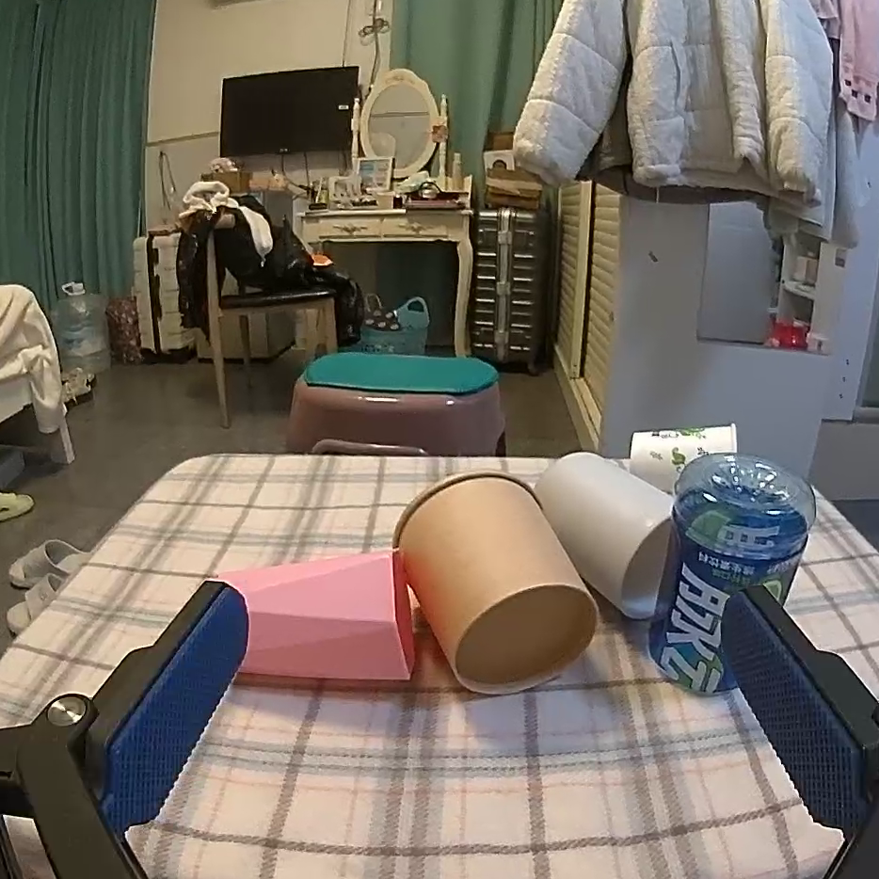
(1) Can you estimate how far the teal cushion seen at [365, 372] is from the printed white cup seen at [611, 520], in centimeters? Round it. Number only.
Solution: 68
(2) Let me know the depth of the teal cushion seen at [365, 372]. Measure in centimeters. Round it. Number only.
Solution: 93
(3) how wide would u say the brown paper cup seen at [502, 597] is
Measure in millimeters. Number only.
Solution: 73
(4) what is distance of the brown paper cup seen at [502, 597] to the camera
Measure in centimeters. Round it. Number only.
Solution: 24
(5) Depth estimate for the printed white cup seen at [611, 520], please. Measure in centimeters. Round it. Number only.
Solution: 32
